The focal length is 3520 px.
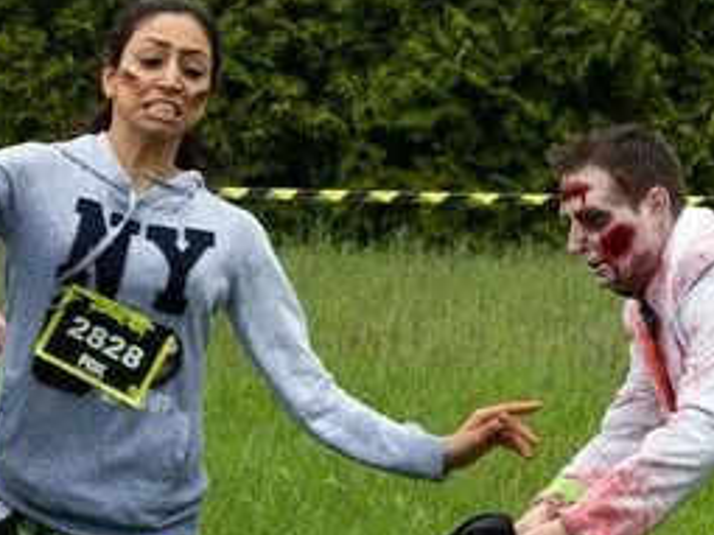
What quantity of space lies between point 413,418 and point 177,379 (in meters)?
6.77

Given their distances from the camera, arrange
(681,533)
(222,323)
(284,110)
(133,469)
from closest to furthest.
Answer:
(133,469), (681,533), (222,323), (284,110)

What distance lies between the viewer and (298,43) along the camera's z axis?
21.1 metres

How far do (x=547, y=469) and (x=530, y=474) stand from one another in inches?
5.9

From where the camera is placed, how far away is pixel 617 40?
20.6 meters

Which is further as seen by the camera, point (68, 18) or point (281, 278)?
point (68, 18)

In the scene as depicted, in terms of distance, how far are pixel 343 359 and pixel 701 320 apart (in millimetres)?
8358

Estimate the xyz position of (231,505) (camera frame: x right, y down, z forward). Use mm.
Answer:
(-410, 774, 11443)

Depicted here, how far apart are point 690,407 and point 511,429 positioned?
382 millimetres

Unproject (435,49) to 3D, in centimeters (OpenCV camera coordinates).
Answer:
(46, -129, 2078)

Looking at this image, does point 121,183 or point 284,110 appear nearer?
point 121,183

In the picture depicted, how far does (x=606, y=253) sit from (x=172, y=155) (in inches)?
33.4

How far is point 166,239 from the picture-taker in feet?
21.5

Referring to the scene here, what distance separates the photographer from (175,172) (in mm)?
6724

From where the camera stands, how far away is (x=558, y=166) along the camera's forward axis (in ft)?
21.8

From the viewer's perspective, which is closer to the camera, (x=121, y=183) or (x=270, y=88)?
(x=121, y=183)

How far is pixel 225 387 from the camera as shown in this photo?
13904 mm

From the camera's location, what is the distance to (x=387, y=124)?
20.8 meters

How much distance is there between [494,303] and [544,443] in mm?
4017

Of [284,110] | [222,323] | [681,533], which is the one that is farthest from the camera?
[284,110]

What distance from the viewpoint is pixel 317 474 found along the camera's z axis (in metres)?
12.0

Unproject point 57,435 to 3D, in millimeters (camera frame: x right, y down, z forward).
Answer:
(-555, 311, 6515)

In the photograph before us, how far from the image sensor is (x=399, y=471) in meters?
6.72
